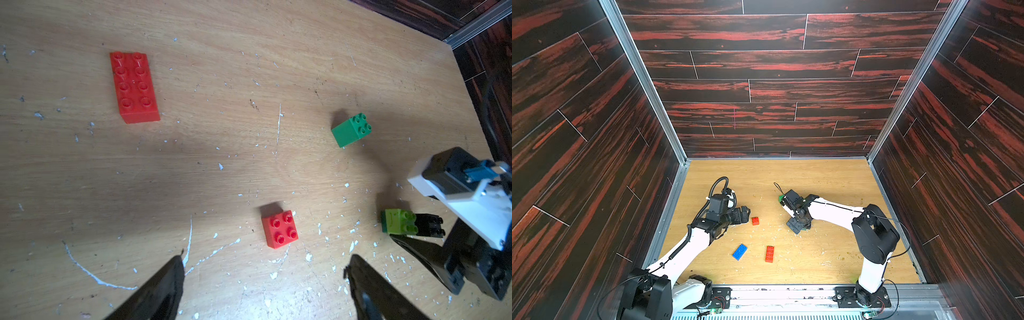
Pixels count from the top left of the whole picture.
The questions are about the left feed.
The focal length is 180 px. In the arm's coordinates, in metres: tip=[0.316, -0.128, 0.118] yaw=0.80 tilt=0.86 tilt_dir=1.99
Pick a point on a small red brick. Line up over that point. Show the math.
Small red brick: pixel (279, 228)
Where the gripper would land: (221, 243)
Offset right in the picture ≈ 0.060 m
Offset up in the picture ≈ 0.014 m
Picture right, in the arm's axes = (cos(yaw), sin(yaw)) = (cos(0.80), sin(0.80)) = (0.697, 0.717)
Picture up, in the arm's axes = (-sin(yaw), cos(yaw)) = (-0.717, 0.697)
Move = offset right · picture right + offset up · picture up = 0.060 · (0.697, 0.717) + 0.014 · (-0.717, 0.697) = (0.032, 0.053) m
Goal = tip + move = (0.316, -0.128) + (0.032, 0.053) = (0.348, -0.075) m
Length of the move = √(0.032² + 0.053²) = 0.062 m
Lined up to begin with (within 0.02 m)? 0.062 ≥ 0.02, so no
